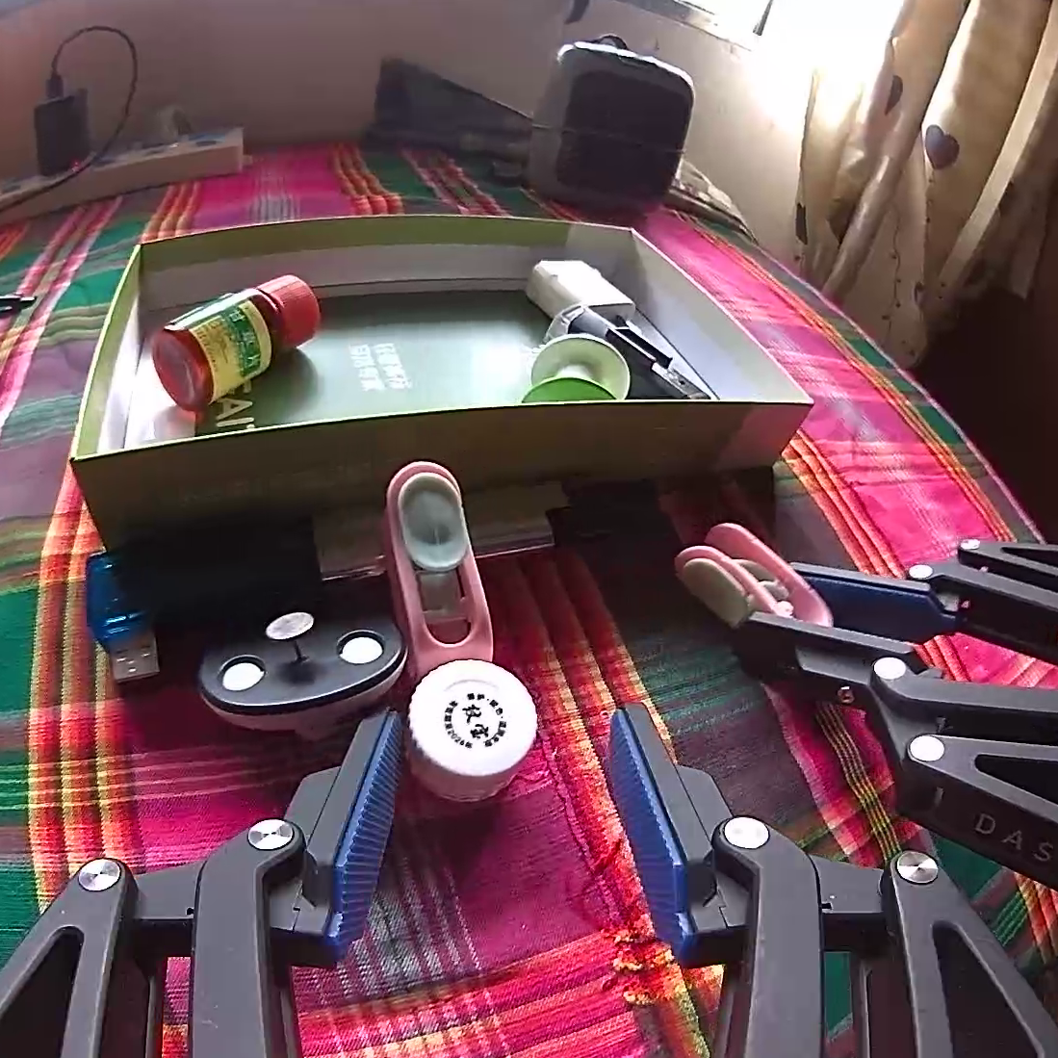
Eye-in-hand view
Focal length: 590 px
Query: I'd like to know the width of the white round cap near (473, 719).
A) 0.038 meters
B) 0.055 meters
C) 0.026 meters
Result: C
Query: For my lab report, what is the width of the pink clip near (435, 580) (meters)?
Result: 0.019 meters
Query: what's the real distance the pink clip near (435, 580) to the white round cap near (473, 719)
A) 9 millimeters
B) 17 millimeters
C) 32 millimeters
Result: C
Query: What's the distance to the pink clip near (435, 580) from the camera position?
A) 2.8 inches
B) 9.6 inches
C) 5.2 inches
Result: C
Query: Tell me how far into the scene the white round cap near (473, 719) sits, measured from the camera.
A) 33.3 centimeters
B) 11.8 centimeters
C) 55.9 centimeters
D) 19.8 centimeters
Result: B
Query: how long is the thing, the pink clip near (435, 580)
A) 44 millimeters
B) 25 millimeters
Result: A
